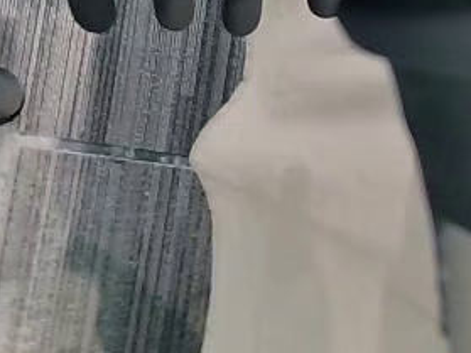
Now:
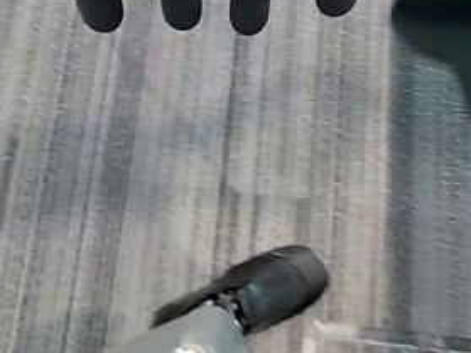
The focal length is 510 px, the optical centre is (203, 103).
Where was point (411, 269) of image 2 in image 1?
[111, 90]
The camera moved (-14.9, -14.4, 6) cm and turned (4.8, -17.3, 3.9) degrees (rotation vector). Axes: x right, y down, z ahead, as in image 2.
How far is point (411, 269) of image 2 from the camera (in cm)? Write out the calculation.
Match in image 1: (111, 90)
Lens distortion: small
With the camera's turn undone = (111, 90) rotated by (-4.8, 17.3, -3.9) degrees = (267, 134)
Disparity in x = 267 - 411 = -144 px
Pixels from centre = 267 - 203 = 64 px
Depth = (focal length * move right - pixels from centre * move ahead) / disparity = (510 * (-14.9) - 64 * 6) / (-144) = (-7599 - 384) / (-144) = -7983 / (-144) = 55.4 cm
